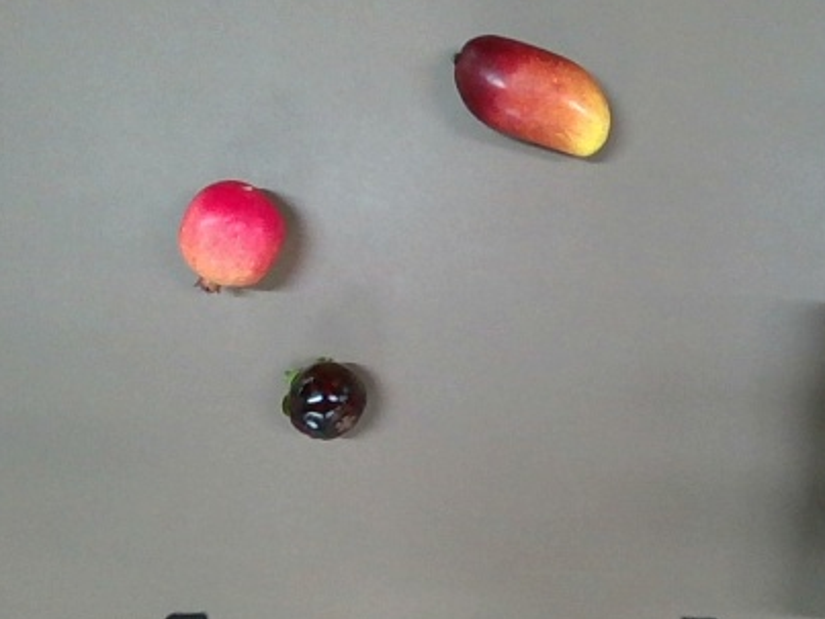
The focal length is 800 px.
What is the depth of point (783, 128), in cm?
59.5
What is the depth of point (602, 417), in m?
0.632
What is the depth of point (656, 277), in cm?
61.6
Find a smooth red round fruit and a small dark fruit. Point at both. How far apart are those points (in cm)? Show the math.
Smooth red round fruit: at (234, 228), depth ≈ 57.2 cm
Small dark fruit: at (326, 396), depth ≈ 59.9 cm
Gap across the image ≈ 13.7 cm
Depth gap = 59.9 − 57.2 = 2.7 cm
Distance = √(gap across the image² + depth gap²) = √(13.7² + 2.7²) = 14.0 cm
